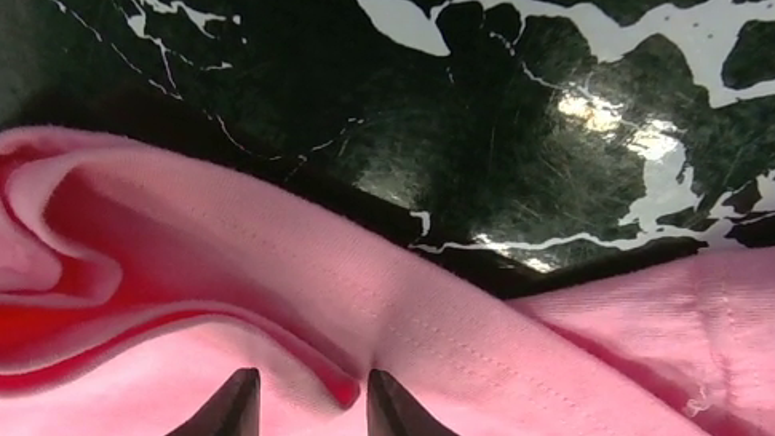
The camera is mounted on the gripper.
**Question:** how far is the pink cloth at (x=80, y=281) in front of gripper along the direction its pointing
(in cm)
**Answer:** 1.2 centimeters more.

**Question:** In the left-right direction, how far is the pink cloth at (x=80, y=281) from the fingers? (in cm)
**Answer:** It comes to 5.1 centimeters to the left.

